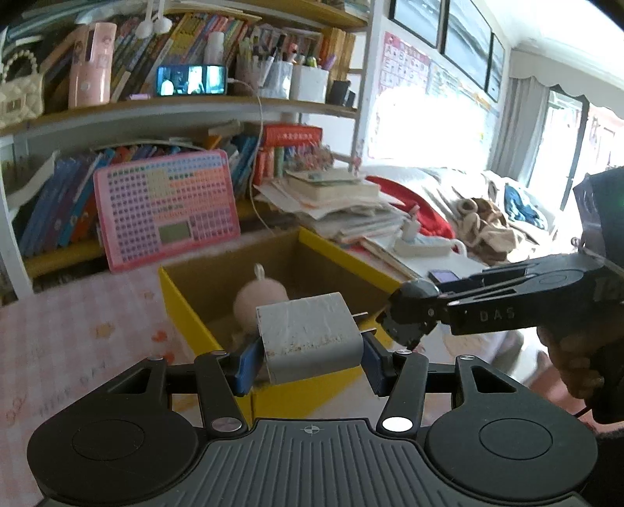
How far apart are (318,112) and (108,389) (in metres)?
0.878

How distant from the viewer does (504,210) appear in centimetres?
221.7

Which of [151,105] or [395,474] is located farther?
[151,105]

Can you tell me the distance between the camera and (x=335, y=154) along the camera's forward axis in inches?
34.76

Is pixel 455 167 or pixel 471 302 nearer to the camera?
pixel 471 302

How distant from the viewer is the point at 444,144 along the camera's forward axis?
1.790 meters

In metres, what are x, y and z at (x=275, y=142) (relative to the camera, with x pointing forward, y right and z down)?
(0.766, -0.106, -0.360)

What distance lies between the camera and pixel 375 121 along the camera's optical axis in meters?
1.262

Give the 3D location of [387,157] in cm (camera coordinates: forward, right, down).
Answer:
(142.9, 39.4, -59.0)

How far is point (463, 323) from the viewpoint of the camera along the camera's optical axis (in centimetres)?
14.7

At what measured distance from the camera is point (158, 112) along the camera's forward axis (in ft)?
1.731

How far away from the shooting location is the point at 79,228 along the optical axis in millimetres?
477

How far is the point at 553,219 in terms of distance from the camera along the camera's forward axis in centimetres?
239.7

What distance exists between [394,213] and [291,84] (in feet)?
1.398

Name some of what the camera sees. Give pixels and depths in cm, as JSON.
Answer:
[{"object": "white charger plug", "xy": [307, 339], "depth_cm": 13.2}, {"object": "yellow box", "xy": [187, 307], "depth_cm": 26.8}, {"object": "worktop", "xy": [78, 323], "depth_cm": 35.5}, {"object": "pink board", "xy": [163, 206], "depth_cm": 54.2}]

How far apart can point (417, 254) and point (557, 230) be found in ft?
10.131

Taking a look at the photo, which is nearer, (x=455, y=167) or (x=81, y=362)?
(x=81, y=362)

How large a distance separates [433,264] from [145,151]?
702 millimetres
